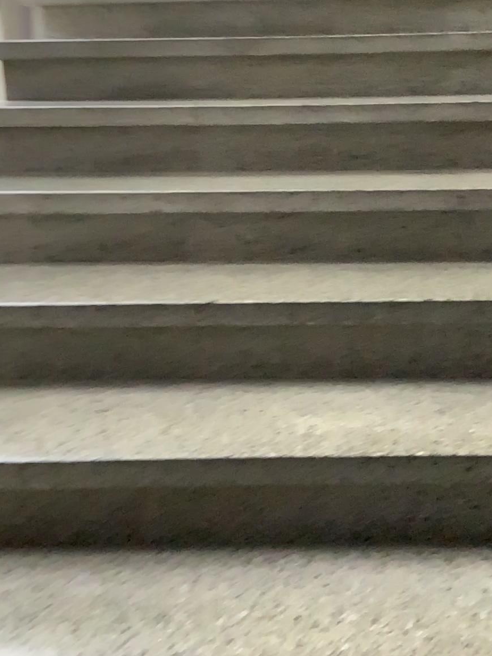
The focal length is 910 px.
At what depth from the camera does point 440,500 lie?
140 centimetres

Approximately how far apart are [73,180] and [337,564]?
3.66 ft

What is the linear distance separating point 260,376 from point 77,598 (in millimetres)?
536

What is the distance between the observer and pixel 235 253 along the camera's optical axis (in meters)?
1.93

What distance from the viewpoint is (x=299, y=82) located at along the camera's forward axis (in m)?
2.27

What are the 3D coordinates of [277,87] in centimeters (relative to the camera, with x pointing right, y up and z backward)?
(8, 61, -225)

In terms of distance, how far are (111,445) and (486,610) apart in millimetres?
598

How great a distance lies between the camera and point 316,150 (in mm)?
2120

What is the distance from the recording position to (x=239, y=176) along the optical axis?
211 cm

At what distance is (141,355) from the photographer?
5.60ft

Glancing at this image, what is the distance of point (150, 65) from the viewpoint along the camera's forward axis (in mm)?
2436

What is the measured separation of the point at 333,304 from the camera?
5.39ft

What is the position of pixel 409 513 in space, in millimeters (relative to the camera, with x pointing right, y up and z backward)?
(252, -283, -1412)

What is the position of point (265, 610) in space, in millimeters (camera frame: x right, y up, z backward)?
(27, -383, -1269)

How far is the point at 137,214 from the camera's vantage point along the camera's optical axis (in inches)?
75.5
